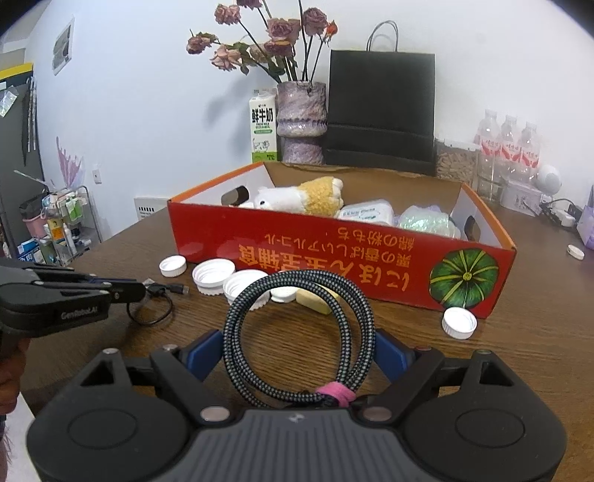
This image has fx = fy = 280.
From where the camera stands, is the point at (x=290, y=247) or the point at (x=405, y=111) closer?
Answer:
the point at (x=290, y=247)
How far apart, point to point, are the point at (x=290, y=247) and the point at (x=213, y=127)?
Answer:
820 mm
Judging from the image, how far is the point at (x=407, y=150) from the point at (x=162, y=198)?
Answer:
1010 mm
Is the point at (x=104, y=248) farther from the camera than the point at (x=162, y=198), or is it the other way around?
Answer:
the point at (x=162, y=198)
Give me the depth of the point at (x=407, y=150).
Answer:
553 mm
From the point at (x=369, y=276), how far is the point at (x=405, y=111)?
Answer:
493 mm
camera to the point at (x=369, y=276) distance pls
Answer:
222 mm
